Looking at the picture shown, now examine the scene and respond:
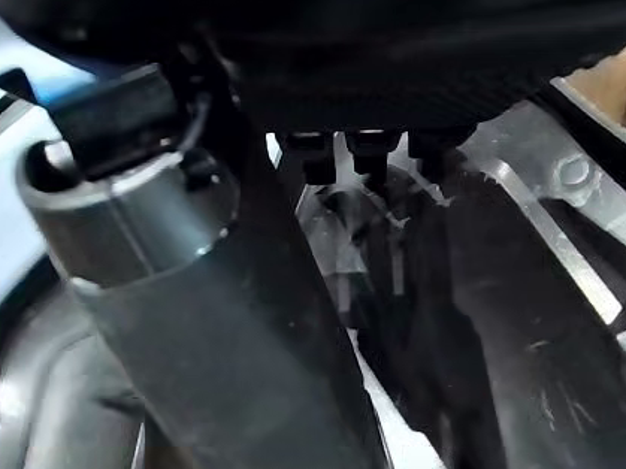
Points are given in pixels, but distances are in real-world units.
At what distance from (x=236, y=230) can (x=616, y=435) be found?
0.108 metres

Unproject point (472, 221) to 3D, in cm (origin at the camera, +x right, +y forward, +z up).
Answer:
(5.1, 14.6, 0.4)

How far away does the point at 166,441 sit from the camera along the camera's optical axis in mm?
160

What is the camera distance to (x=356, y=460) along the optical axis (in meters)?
0.076

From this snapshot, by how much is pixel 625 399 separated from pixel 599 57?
0.086 m

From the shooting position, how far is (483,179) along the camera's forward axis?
0.149 m

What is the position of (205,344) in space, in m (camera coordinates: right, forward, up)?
(-0.015, 0.063, -0.015)

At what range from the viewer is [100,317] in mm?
61

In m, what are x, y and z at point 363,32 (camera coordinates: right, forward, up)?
(0.007, 0.062, 0.026)

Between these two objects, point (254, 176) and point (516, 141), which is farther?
point (516, 141)

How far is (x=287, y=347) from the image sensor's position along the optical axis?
0.068m

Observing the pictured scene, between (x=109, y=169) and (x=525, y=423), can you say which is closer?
(x=109, y=169)

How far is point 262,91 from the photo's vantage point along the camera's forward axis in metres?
0.070

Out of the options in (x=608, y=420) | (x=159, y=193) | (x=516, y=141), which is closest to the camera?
(x=159, y=193)

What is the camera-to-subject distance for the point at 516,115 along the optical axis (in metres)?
0.152

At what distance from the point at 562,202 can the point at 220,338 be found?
0.117m

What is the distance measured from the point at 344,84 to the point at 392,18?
1.0 cm

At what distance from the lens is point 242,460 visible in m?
0.070

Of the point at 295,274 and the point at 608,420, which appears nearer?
the point at 295,274

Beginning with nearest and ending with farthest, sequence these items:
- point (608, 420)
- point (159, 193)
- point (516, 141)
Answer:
point (159, 193) < point (608, 420) < point (516, 141)

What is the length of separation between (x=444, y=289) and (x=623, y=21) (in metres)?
0.091

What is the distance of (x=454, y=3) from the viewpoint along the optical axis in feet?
0.196
